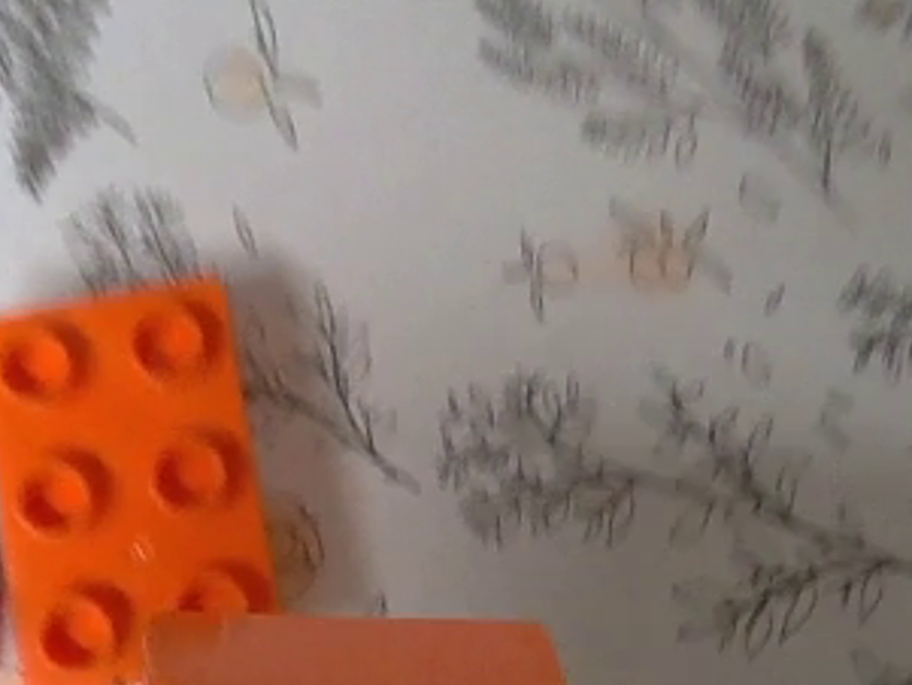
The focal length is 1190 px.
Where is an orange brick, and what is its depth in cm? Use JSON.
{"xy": [119, 431], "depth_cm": 14.4}
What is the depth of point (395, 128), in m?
0.17
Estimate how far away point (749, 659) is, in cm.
16.2
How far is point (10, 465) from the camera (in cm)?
14.3
